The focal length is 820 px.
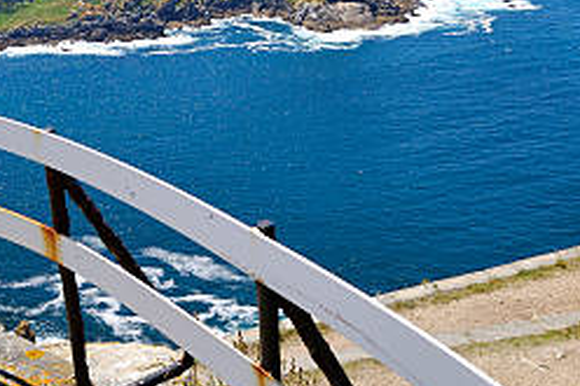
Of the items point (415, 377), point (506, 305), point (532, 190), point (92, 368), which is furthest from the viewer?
point (532, 190)

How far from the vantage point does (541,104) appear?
6293cm

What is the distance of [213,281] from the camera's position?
4148 centimetres

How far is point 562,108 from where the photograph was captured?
61626 mm

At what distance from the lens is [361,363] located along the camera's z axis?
1289 cm

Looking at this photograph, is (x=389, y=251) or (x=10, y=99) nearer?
(x=389, y=251)

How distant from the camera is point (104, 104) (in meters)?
74.2

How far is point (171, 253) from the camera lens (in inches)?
1744

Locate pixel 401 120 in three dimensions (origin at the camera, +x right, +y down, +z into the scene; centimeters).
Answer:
(885, -575, 6362)

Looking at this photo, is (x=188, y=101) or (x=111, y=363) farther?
(x=188, y=101)

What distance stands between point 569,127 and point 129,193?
58516mm

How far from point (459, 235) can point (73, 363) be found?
40420mm

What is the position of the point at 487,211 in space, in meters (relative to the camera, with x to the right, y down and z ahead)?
(11.34, 1.05, 45.98)

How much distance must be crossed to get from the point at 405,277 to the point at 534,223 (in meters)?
8.97

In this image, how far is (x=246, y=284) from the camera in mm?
42098

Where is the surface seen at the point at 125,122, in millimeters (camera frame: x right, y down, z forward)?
(-13308, -5867, 68154)

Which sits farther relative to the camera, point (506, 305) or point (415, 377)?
point (506, 305)

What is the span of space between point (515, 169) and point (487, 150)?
394 cm

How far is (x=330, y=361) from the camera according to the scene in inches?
103

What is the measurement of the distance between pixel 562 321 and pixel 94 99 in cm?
6720

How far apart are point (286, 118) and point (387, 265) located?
27725mm

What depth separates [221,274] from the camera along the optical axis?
139ft

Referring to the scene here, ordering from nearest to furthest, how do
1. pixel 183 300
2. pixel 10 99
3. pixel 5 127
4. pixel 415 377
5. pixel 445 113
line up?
pixel 415 377, pixel 5 127, pixel 183 300, pixel 445 113, pixel 10 99
